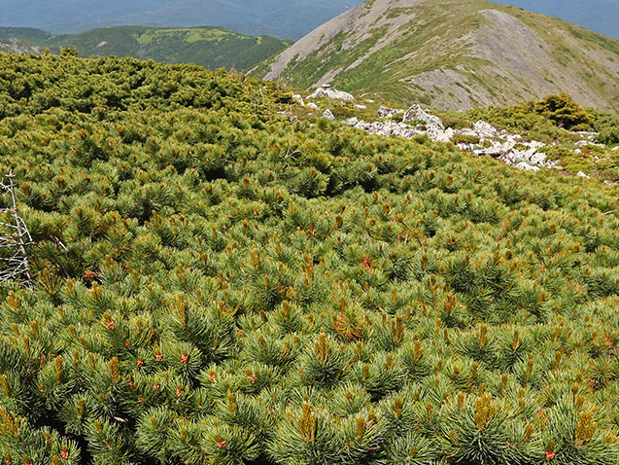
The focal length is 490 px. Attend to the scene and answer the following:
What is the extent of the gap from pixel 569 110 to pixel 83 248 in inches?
1699

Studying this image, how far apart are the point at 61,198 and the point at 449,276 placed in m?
5.31

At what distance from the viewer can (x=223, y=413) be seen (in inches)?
137

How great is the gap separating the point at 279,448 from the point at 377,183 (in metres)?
7.19

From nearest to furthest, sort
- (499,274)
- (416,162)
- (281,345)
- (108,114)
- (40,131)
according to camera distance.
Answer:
(281,345) → (499,274) → (40,131) → (416,162) → (108,114)

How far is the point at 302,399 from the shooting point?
3785 millimetres

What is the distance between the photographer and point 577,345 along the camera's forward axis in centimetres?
514

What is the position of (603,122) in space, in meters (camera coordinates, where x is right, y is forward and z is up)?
(20.19, 40.34, 8.08)

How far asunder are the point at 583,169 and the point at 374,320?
20.1 meters

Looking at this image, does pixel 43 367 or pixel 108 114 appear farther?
pixel 108 114

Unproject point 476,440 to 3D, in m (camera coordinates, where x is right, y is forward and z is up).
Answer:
(0.98, 3.48, -1.29)

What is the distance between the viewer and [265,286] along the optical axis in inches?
211

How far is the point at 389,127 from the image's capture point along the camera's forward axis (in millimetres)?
25584

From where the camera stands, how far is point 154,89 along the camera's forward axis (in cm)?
1932

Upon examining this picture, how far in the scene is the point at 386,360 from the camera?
13.6ft

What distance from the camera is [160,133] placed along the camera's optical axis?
932 centimetres

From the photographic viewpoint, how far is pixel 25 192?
21.5 ft

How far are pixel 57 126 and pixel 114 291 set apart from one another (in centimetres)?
714

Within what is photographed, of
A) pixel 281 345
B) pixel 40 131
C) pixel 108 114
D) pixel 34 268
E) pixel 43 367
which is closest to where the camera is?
pixel 43 367

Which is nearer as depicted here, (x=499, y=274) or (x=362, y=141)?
(x=499, y=274)

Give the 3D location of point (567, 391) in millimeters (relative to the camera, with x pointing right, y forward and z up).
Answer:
(1756, 4094, -1120)

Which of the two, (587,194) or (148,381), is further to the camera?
(587,194)

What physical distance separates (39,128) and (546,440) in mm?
9261
